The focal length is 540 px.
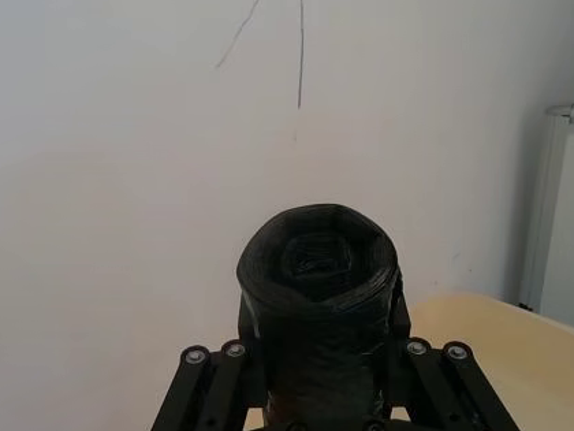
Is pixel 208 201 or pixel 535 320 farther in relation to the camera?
pixel 535 320

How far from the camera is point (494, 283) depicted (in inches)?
37.24

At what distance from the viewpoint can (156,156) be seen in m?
0.367

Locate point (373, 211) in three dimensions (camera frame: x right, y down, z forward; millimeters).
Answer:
(94, -4, 580)

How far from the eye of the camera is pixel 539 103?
903 mm

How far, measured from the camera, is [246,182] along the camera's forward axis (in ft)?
1.423

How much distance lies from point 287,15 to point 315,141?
0.354 ft

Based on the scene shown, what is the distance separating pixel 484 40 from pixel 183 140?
1.533ft

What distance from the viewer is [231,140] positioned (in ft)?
1.353

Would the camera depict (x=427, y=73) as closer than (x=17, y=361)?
No

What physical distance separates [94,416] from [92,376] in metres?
0.030

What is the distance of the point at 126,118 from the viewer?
1.133 ft

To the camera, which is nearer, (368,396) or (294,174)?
(368,396)

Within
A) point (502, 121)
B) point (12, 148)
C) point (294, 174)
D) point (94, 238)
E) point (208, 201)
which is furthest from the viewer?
point (502, 121)

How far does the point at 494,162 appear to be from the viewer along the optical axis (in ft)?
2.623

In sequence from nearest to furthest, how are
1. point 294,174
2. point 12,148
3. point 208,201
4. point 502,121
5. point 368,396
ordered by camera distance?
1. point 368,396
2. point 12,148
3. point 208,201
4. point 294,174
5. point 502,121

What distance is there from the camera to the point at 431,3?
0.566 metres

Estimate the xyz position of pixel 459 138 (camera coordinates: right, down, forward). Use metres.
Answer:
(0.220, -0.097, 0.686)

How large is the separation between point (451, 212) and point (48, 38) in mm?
558

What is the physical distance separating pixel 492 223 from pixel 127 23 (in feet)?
2.270

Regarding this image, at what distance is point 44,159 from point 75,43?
0.067m

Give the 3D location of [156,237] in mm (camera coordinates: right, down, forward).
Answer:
(-91, 16, 379)

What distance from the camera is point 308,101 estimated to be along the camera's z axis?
18.34 inches
